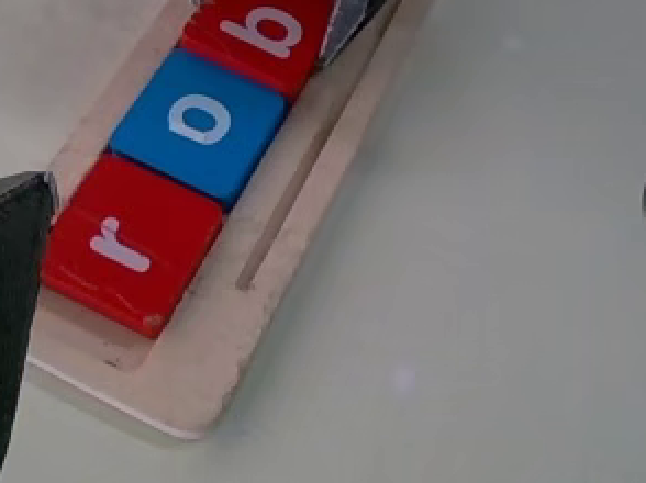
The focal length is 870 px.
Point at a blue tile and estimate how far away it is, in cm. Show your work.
Position in the image: (203, 124)
Endpoints: (140, 94), (262, 155)
Span in the image = √((262 − 140)² + (155 − 94)²) = 136 px
Actual span ≈ 3.2 cm
Depth = focal length × actual span / span in the image = 870 × 3.2 / 136 = 20.5 cm
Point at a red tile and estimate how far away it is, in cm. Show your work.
Position in the image: (130, 240)
Endpoints: (95, 310), (162, 177)
Span in the image = √((162 − 95)² + (310 − 177)²) = 149 px
Actual span ≈ 3.2 cm
Depth = focal length × actual span / span in the image = 870 × 3.2 / 149 = 18.7 cm
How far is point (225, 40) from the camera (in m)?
0.209
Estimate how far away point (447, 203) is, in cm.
20.2
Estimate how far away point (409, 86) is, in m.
0.218
